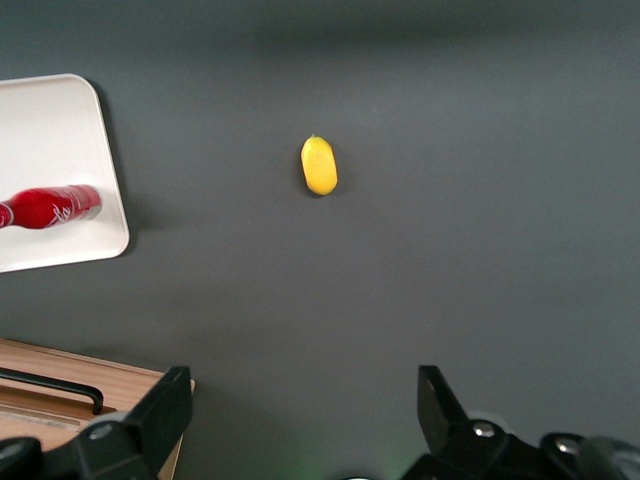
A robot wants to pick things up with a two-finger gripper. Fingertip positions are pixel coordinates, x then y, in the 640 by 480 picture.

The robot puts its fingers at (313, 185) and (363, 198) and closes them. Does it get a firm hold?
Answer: No

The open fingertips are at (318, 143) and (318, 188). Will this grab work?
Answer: No

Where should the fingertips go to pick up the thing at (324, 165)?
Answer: [[296, 170], [340, 161]]

